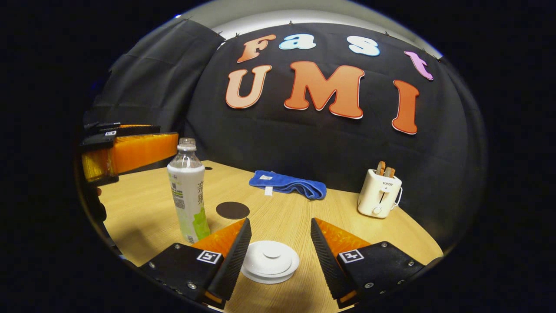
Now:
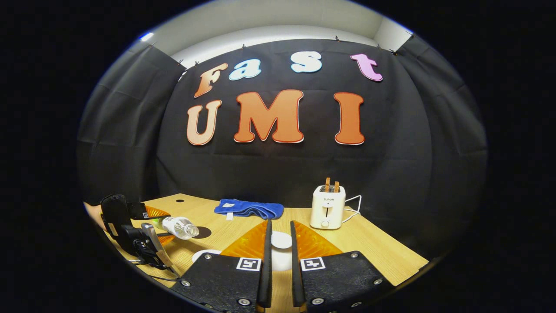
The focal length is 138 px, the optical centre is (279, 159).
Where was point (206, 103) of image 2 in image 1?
[252, 67]
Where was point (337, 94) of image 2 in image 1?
[396, 81]
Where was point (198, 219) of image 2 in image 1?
[231, 191]
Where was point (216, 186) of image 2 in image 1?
[253, 155]
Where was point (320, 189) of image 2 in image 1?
[374, 172]
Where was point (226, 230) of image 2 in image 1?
[268, 208]
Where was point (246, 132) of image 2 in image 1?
[299, 99]
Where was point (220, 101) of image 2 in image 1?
[269, 66]
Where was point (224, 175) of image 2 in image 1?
[266, 144]
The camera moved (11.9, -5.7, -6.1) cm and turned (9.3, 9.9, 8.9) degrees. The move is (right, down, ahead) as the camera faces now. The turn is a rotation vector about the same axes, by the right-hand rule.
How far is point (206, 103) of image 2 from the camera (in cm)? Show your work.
Match in image 1: (252, 67)
Lens distortion: too large to triangulate
Estimated depth: about 74.4 cm
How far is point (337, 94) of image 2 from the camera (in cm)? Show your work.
Match in image 1: (396, 81)
Lens distortion: too large to triangulate
Estimated depth: about 55.6 cm
